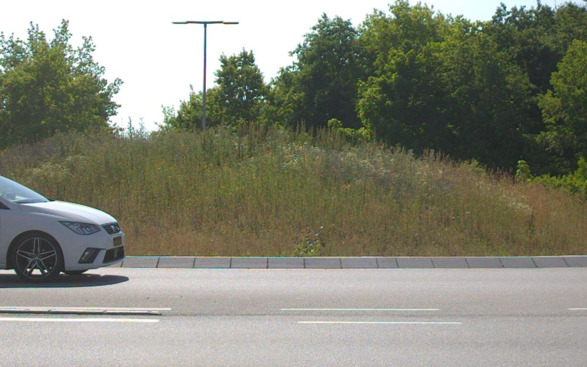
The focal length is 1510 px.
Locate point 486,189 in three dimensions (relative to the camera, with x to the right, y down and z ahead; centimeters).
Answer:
(391, 12, 3053)

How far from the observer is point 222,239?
2597 cm

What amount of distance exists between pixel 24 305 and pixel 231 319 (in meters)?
2.43

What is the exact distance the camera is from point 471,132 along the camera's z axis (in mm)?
73473

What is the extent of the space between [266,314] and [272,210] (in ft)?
44.4

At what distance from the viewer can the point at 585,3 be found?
76994 millimetres

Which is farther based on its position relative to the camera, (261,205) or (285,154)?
(285,154)

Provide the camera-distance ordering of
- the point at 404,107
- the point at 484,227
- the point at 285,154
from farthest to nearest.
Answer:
1. the point at 404,107
2. the point at 285,154
3. the point at 484,227

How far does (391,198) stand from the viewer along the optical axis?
27832 millimetres

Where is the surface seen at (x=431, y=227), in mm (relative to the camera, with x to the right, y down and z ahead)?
(2474, 781, 27015)

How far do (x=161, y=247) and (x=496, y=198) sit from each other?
6.80m

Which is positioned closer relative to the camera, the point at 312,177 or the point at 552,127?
the point at 312,177

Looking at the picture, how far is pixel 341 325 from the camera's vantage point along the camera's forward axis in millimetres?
13536

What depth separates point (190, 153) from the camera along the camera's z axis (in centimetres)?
3335

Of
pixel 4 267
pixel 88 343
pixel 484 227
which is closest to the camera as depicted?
pixel 88 343

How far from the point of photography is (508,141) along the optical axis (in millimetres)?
73944

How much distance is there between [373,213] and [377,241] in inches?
54.4

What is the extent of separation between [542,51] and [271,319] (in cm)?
6378

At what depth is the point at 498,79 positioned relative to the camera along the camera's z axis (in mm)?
73146

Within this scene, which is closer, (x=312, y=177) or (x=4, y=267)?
(x=4, y=267)

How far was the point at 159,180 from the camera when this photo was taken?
30730 mm

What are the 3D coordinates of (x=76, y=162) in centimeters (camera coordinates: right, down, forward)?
(-476, -46, 3293)

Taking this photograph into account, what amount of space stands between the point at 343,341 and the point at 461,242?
14.3 meters
